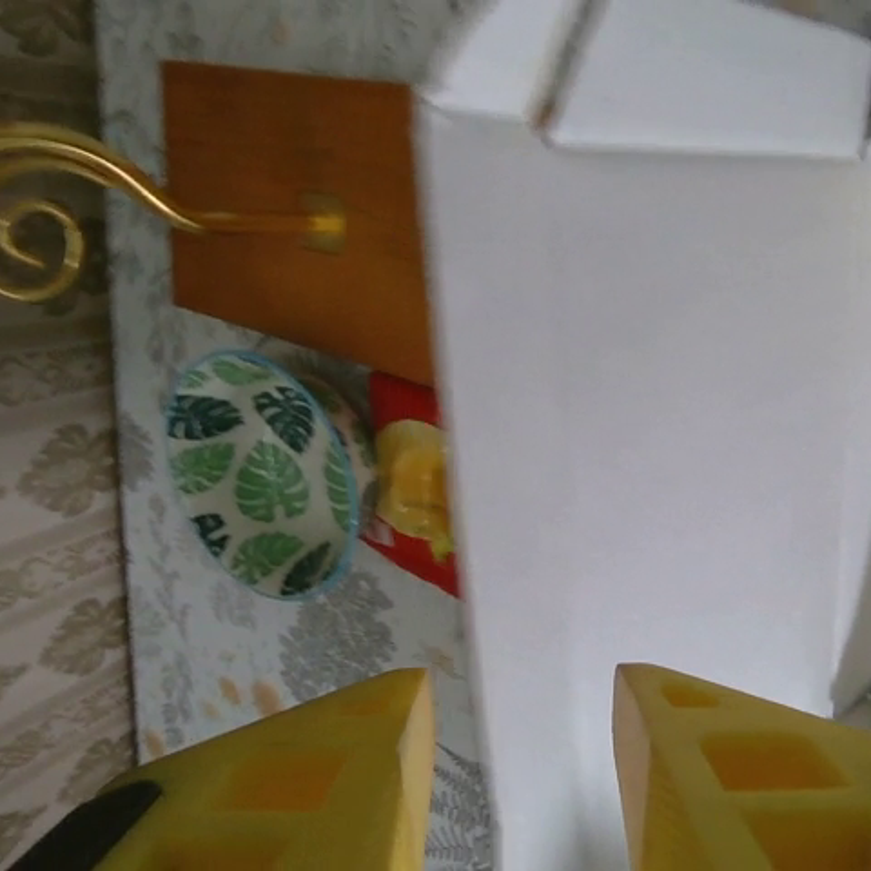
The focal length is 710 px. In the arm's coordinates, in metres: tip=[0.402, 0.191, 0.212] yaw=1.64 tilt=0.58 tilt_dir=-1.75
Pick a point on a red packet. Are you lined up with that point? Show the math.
Red packet: pixel (409, 530)
Where the gripper would land: (814, 392)
Error right in the image ≈ -0.171 m
Error up in the image ≈ -0.082 m
Image right, in the arm's axes = (cos(yaw), sin(yaw)) = (cos(1.64), sin(1.64)) = (-0.069, 0.998)
Image up, in the arm's axes = (-sin(yaw), cos(yaw)) = (-0.998, -0.069)
Move = error right · image right + error up · image up = -0.171 · (-0.069, 0.998) + (-0.082) · (-0.998, -0.069) = (0.094, -0.165) m
New position = tip + move = (0.402, 0.191) + (0.094, -0.165) = (0.496, 0.026) m
Distance to move = √(0.094² + (-0.165)²) = 0.190 m
Lined up (within 0.02 m)? 0.190 ≥ 0.02, so no
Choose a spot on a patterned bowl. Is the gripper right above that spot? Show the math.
Patterned bowl: pixel (260, 463)
Where the gripper would land: (814, 392)
Error right in the image ≈ -0.268 m
Error up in the image ≈ -0.064 m
Image right, in the arm's axes = (cos(yaw), sin(yaw)) = (cos(1.64), sin(1.64)) = (-0.069, 0.998)
Image up, in the arm's axes = (-sin(yaw), cos(yaw)) = (-0.998, -0.069)
Move = error right · image right + error up · image up = -0.268 · (-0.069, 0.998) + (-0.064) · (-0.998, -0.069) = (0.082, -0.263) m
New position = tip + move = (0.402, 0.191) + (0.082, -0.263) = (0.484, -0.072) m
Distance to move = √(0.082² + (-0.263)²) = 0.275 m
Lined up (within 0.02 m)? 0.275 ≥ 0.02, so no
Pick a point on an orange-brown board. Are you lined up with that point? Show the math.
Orange-brown board: pixel (260, 140)
Where the gripper would land: (814, 392)
Error right in the image ≈ -0.241 m
Error up in the image ≈ 0.096 m
Image right, in the arm's axes = (cos(yaw), sin(yaw)) = (cos(1.64), sin(1.64)) = (-0.069, 0.998)
Image up, in the arm's axes = (-sin(yaw), cos(yaw)) = (-0.998, -0.069)
Move = error right · image right + error up · image up = -0.241 · (-0.069, 0.998) + 0.096 · (-0.998, -0.069) = (-0.079, -0.247) m
New position = tip + move = (0.402, 0.191) + (-0.079, -0.247) = (0.323, -0.056) m
Distance to move = √((-0.079)² + (-0.247)²) = 0.259 m
Lined up (within 0.02 m)? 0.259 ≥ 0.02, so no
